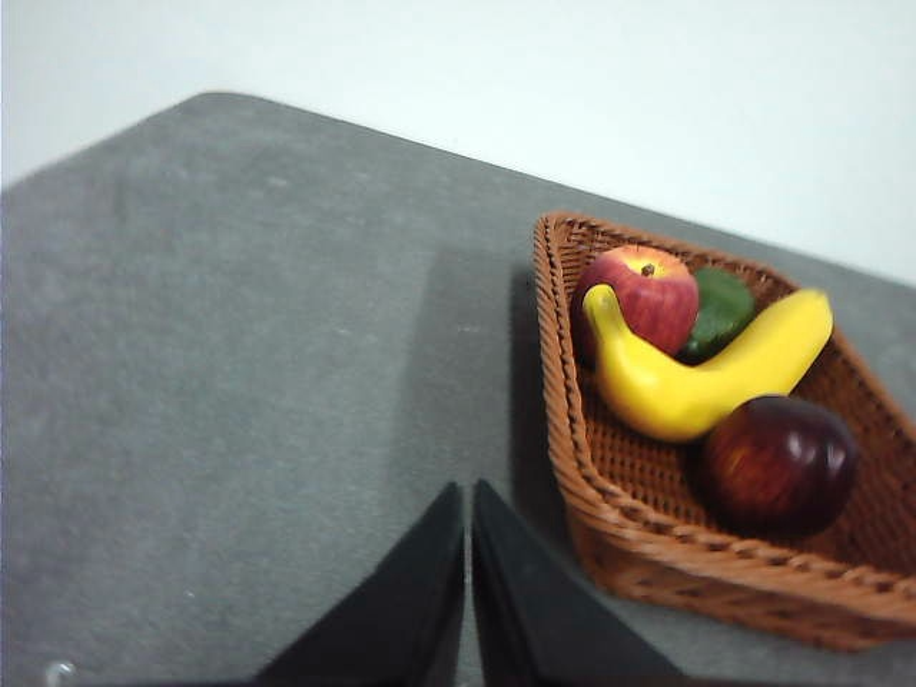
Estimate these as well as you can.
(1) How far is the red apple at column 644, row 294 from the brown wicker basket at column 573, row 474 in m? Leave out the unit.
Solution: 0.15
(2) Out of the brown wicker basket and the green fruit, which is closer in?
Solution: brown wicker basket
(3) Would the dark maroon plum go between two walls 0.15 meters apart?
Solution: yes
(4) When you look at this picture and think about how far things are from the camera, which would you say is nearer, the yellow banana or the dark maroon plum?
Solution: dark maroon plum
